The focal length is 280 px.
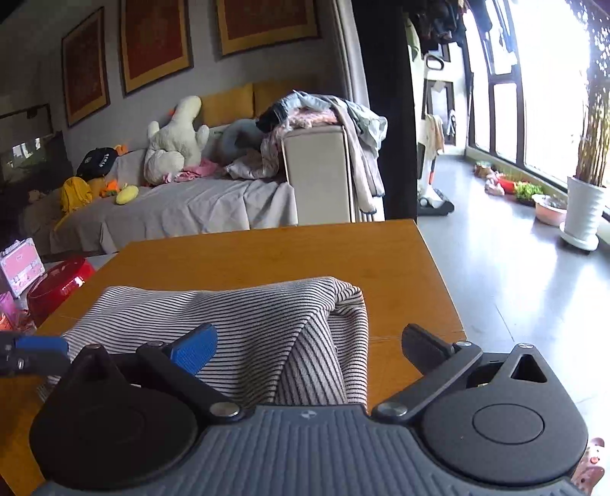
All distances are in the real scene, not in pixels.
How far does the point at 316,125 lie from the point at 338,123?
9.1 centimetres

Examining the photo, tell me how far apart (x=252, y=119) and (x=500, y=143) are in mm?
2815

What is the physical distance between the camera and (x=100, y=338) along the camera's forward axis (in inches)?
7.57

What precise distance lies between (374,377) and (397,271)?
157mm

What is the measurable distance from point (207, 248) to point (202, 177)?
1095 mm

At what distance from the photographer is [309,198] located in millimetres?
1069

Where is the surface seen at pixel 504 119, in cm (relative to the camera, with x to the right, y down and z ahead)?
(217.3, -155.6, 232.8)

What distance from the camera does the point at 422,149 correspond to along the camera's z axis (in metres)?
1.621

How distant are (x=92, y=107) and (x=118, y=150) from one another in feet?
2.132

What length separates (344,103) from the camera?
41.01 inches

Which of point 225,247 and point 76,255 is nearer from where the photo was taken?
point 225,247

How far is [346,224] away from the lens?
0.465 meters

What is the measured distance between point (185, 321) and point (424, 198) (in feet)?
6.145

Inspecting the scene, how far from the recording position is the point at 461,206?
6.160 feet

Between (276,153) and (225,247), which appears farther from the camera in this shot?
(276,153)

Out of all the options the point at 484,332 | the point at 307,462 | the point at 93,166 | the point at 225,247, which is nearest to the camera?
the point at 307,462

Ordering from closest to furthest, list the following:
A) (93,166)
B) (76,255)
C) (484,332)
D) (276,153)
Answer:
(484,332) < (276,153) < (76,255) < (93,166)

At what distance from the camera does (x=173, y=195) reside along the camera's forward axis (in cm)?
122.6

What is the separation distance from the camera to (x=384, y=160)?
1.412 m

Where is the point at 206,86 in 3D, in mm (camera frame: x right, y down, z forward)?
(-706, -1198, 1618)

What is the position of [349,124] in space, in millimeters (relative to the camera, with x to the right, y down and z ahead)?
(158, -523, 1013)

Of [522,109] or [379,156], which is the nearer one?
[379,156]

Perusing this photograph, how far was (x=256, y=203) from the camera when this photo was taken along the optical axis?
1095 mm
